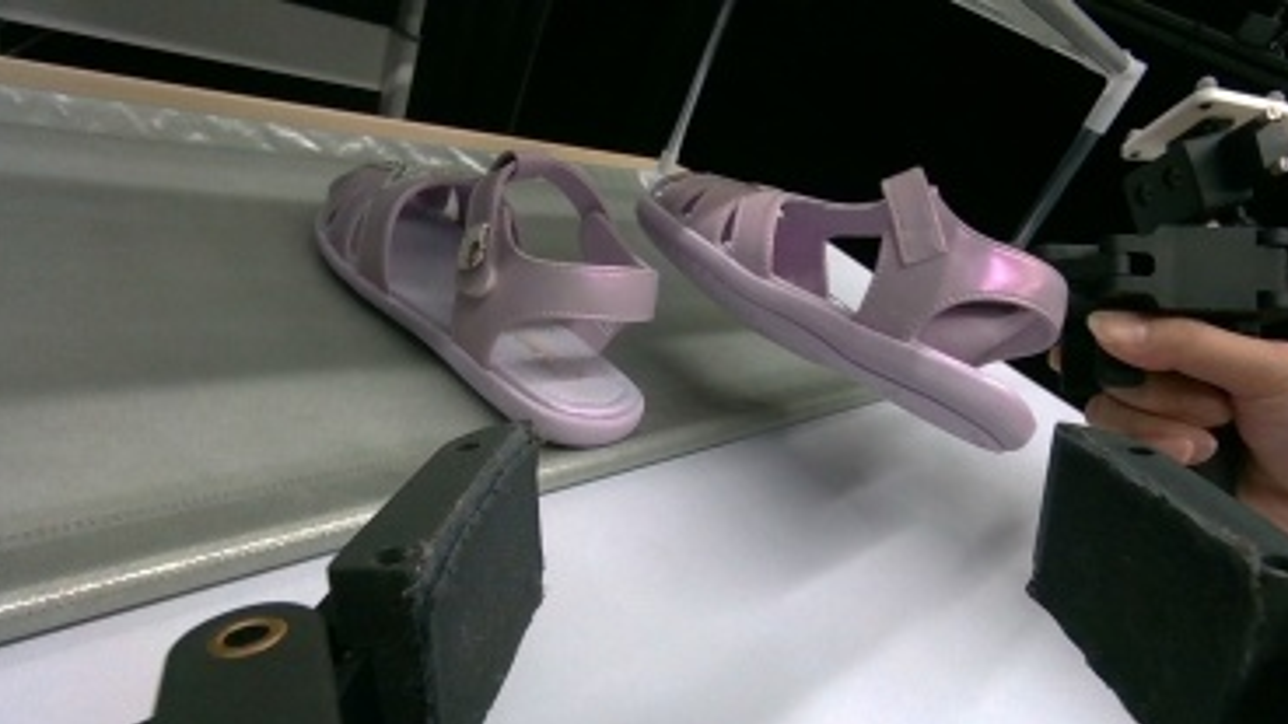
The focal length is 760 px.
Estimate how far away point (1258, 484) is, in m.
0.276
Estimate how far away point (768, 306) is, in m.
0.267
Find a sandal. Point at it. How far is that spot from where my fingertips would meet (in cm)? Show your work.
Where the fingertips would meet: pixel (789, 470), depth ≈ 11.4 cm
Sandal: pixel (516, 313), depth ≈ 23.9 cm
Ahead = object depth - fingertip depth = 23.9 - 11.4 = 12.5 cm
Right of the fingertips ≈ -7.5 cm
Down from the fingertips ≈ -4.1 cm
Distance = √(ahead² + right² + down²) = √(12.5² + (-7.5)² + (-4.1)²) = 15.1 cm
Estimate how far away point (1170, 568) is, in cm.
8.0
